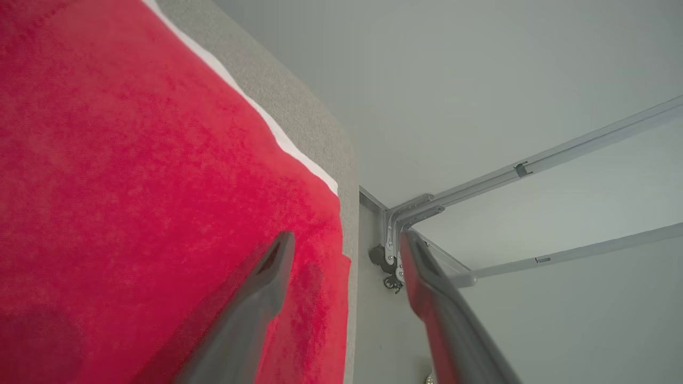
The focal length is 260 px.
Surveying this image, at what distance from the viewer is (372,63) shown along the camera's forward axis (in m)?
0.572

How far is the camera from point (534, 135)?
2.282 feet

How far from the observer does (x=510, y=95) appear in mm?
607

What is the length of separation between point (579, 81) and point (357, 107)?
1.652 feet

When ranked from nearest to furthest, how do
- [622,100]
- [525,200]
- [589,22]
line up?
[589,22] < [622,100] < [525,200]

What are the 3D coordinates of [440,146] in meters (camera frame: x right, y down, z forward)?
(0.283, -0.192, 0.748)

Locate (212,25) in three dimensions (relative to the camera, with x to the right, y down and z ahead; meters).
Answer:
(-0.100, -0.146, 0.200)

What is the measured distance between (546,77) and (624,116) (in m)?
0.260

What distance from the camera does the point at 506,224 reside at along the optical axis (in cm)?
86.1

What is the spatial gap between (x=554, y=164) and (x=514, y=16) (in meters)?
0.444

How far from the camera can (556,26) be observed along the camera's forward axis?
48.1 centimetres

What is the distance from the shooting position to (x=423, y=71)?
1.892 feet

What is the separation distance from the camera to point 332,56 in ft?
1.852

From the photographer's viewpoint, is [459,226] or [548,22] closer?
[548,22]

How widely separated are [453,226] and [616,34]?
25.09 inches

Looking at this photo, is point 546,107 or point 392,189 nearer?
point 546,107

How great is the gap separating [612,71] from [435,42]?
39.6 cm

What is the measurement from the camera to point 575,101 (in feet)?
1.974

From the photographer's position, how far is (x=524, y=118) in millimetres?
654

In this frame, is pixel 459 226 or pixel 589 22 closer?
pixel 589 22

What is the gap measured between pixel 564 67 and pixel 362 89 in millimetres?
436

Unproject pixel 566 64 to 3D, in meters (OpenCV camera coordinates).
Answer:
(0.478, -0.317, 0.536)

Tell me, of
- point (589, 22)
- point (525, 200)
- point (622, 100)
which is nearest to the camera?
point (589, 22)
